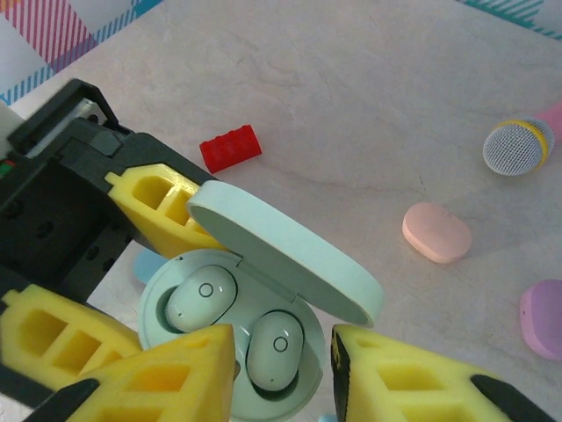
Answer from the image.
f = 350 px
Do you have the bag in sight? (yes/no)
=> no
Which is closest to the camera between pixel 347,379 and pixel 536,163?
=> pixel 347,379
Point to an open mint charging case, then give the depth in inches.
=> 151,311, 3.9 inches
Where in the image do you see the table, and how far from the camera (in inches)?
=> 351,89, 16.5 inches
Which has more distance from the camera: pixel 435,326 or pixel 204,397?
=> pixel 435,326
